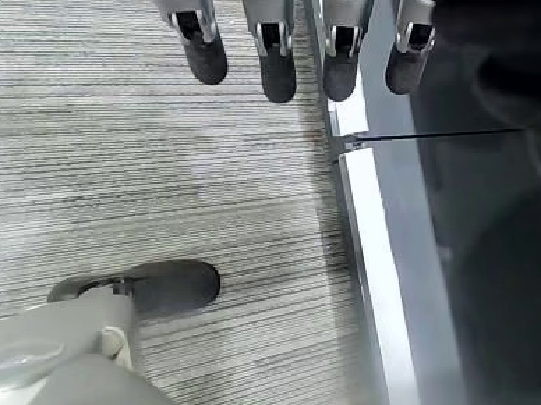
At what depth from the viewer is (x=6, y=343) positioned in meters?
0.27

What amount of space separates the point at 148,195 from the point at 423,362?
0.38 m

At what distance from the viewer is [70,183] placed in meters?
0.55

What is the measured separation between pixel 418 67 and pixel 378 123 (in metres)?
0.34

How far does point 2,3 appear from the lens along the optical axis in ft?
1.77

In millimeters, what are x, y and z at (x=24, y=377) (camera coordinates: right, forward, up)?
(-111, 221, -80)

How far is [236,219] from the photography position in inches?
23.44

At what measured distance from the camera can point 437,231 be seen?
1.654 feet

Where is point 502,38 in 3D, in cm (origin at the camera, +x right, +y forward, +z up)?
(3.1, 5.4, 2.2)

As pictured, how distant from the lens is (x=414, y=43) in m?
0.15

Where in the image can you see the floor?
(36, 139)

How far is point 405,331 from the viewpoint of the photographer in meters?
0.49

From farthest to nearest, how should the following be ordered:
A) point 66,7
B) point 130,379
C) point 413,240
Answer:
point 66,7
point 413,240
point 130,379

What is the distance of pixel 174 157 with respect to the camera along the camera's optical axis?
0.58 meters

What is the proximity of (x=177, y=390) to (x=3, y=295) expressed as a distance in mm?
223

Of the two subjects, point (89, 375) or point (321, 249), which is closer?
point (89, 375)

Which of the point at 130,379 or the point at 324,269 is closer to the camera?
the point at 130,379

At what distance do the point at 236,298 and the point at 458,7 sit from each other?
1.828ft
